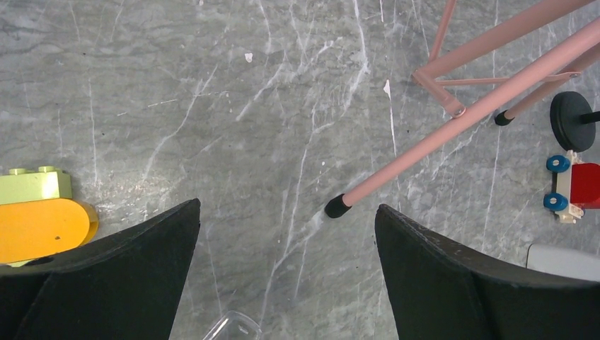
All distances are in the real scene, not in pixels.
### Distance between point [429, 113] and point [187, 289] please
~355 mm

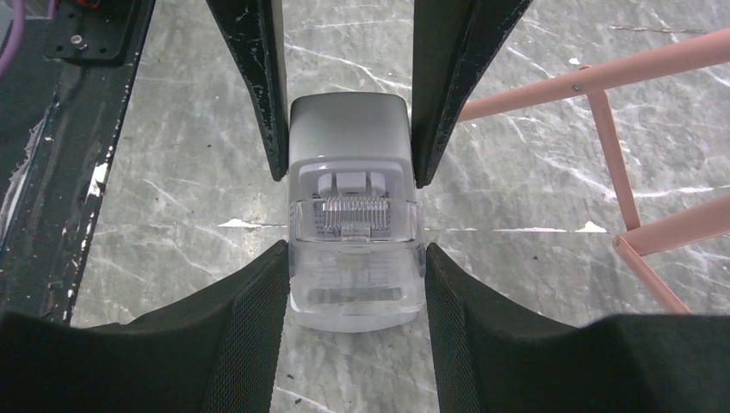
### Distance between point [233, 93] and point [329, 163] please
~281 mm

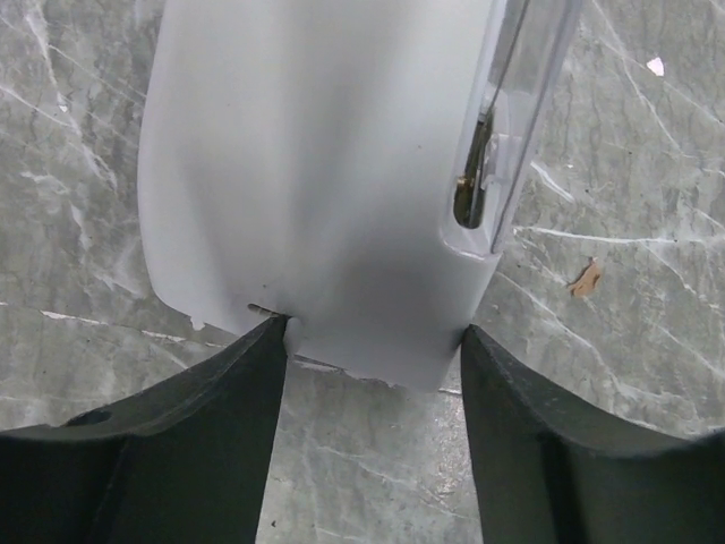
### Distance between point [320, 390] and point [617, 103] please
~192 mm

